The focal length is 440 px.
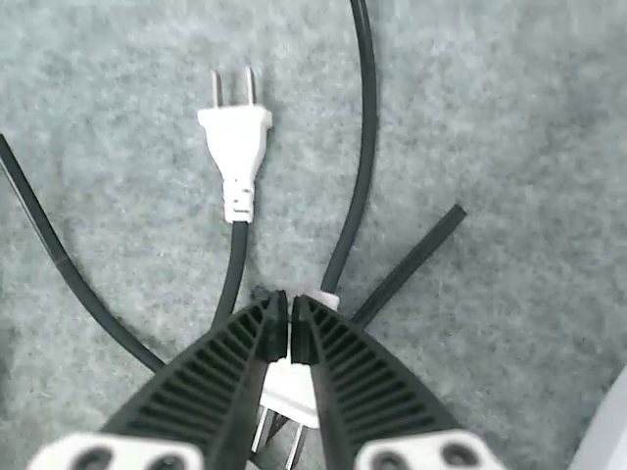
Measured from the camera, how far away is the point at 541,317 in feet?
0.468

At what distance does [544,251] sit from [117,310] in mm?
150

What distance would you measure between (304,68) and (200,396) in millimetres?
123

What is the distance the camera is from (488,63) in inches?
6.13

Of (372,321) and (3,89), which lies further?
(3,89)

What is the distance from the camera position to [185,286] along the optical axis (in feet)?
0.524

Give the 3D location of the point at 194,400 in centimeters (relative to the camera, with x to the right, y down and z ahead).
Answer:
(-2.5, 3.3, 8.8)

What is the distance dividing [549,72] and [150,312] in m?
0.163

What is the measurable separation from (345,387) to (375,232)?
70 mm

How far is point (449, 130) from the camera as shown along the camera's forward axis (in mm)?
154

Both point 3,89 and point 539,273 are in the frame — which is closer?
point 539,273

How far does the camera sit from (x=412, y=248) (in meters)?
0.151

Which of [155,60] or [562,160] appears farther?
[155,60]

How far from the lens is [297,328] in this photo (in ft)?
0.392

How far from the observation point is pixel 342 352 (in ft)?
0.350

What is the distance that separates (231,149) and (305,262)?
47 mm

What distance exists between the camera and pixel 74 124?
17.4 centimetres

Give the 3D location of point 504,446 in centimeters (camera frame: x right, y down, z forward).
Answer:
(5.7, 6.6, 13.9)

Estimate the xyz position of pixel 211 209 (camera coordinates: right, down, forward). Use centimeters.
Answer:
(-4.1, -1.0, 16.2)

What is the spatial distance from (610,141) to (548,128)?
0.020 metres

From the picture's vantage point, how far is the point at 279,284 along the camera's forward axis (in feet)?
0.509
